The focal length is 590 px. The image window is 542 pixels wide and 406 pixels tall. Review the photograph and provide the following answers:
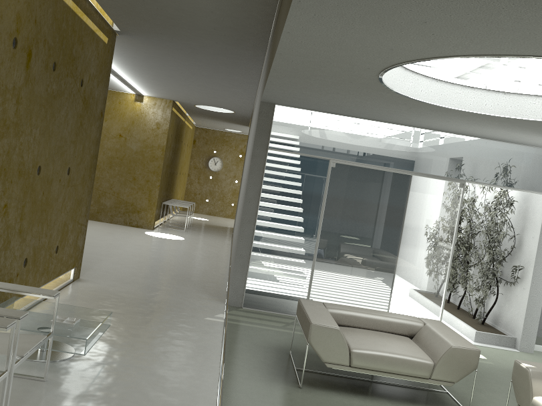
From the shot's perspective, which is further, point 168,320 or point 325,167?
point 325,167

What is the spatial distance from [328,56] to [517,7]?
5.91 feet

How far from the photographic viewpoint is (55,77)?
5.62 metres

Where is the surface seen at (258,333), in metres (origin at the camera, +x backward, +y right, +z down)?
(-6.63, -0.14, 1.46)

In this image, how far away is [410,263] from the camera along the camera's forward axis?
7.85m

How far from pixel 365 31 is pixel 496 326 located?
6.41 meters

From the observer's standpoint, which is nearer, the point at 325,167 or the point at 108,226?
the point at 325,167

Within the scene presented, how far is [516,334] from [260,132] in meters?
4.38

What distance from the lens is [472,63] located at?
16.9 feet

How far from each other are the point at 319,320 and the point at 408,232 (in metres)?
3.03

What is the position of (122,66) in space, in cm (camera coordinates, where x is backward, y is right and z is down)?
(-1047, -265, -244)

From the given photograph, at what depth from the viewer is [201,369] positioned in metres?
5.11

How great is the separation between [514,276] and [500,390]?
2.79 meters

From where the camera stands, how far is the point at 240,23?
20.5ft

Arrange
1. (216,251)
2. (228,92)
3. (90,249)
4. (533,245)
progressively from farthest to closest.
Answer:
(216,251) > (228,92) > (90,249) > (533,245)

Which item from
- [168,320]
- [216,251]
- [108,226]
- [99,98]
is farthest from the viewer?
[108,226]

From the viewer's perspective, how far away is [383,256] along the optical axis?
25.7 ft

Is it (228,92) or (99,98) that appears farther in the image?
(228,92)

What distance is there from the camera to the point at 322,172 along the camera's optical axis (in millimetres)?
7762

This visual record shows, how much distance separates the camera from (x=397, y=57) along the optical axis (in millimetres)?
4170

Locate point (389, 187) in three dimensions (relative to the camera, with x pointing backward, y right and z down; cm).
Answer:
(-778, 153, -20)

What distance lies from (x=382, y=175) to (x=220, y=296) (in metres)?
2.76

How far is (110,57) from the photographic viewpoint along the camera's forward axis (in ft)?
25.1
